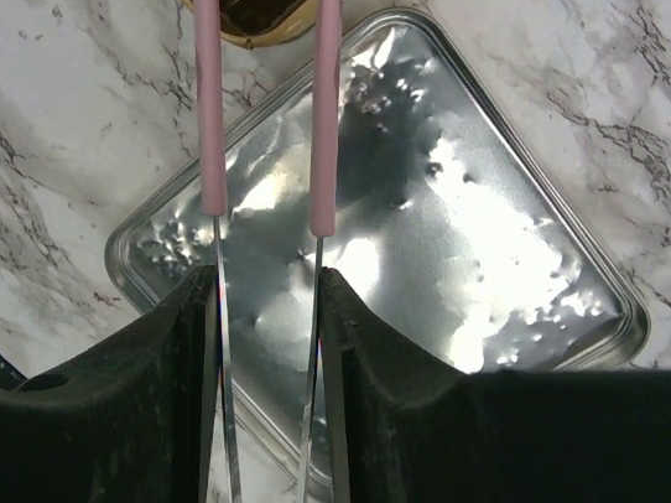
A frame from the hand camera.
Q: If the gripper moves 33 mm in the direction it points, is it still short of the tray at (462, 249), or not? Answer yes or no.
A: yes
Q: The gold tin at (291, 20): how far in front of the fingers, along the direction the hand points, in millimeters? Leave out the unit.
A: 73
Q: Operator check: the tray at (462, 249) left or right of TCP?
A: right
Q: Looking at the image, how far left or right of the fingertips is the gold tin, in millimeters? Leave out the unit. Count right as positive.
A: 6
